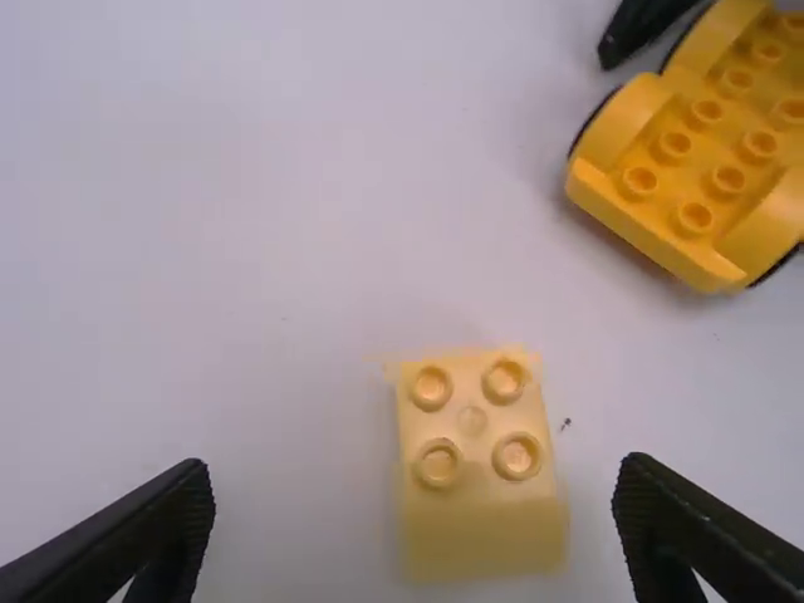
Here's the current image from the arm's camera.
To center on the pale yellow four-stud block @ [472, 452], the arm must translate right.
